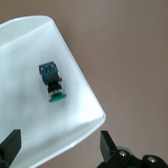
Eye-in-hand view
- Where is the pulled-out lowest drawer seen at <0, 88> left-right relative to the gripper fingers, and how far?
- Left by 15.5 centimetres
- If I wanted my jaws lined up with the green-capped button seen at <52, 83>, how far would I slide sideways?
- Left by 2.8 centimetres
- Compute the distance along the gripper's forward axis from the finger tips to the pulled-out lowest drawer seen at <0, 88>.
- 16.2 centimetres
